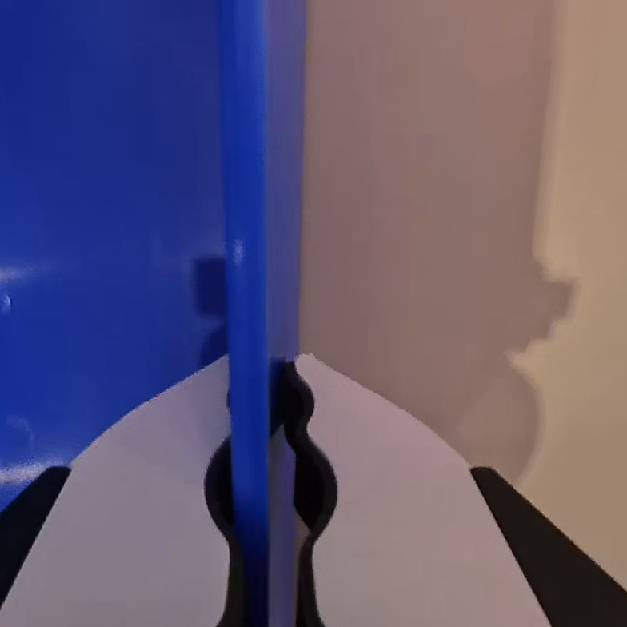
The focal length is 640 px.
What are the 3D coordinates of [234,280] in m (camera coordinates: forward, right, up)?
(0.090, -0.011, 0.004)

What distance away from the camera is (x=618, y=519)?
0.181 m

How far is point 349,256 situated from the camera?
17.7cm

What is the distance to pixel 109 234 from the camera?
0.181 meters

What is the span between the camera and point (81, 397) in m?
0.195

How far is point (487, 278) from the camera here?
0.173 m

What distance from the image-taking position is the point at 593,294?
16.9cm

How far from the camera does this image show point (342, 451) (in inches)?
3.89

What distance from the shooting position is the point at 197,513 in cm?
8.5

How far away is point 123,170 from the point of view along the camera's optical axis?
0.578 ft

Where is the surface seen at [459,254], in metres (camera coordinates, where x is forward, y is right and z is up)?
(0.173, 0.037, 0.013)
